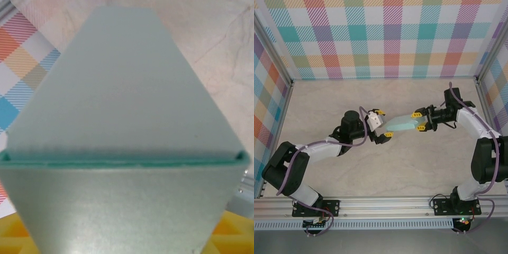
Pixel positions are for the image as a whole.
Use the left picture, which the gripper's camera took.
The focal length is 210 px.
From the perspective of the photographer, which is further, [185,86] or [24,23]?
[24,23]

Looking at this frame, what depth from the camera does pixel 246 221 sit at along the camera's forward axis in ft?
0.22

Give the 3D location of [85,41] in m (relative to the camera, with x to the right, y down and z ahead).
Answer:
(-0.015, -0.031, 0.074)

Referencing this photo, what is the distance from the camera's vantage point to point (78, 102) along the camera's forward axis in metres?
0.05

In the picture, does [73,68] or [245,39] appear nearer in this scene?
[73,68]

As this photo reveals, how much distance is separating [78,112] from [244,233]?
5.7 centimetres

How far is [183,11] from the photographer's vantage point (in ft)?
0.72

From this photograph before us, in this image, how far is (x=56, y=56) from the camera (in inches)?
30.27

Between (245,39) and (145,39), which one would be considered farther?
(245,39)

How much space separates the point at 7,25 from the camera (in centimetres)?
71.4

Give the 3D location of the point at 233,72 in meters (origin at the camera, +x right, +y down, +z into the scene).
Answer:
(0.119, -0.061, 0.237)

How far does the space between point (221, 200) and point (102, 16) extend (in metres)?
0.09

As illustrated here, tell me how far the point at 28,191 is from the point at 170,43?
6.5cm

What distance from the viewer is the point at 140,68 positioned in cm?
6.3

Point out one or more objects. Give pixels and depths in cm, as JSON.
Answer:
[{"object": "box", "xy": [123, 106], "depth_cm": 5.3}]

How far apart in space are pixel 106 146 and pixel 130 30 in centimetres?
5.7

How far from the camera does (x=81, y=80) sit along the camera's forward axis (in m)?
0.06

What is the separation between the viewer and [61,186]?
44 mm
